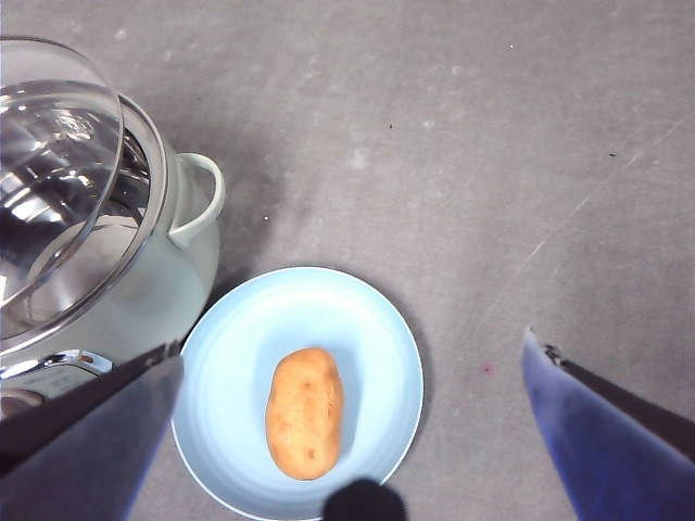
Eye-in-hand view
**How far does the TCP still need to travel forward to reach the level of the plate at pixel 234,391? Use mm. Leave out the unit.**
227

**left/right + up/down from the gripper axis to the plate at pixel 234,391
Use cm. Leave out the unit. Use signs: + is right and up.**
(-10.1, -17.9)

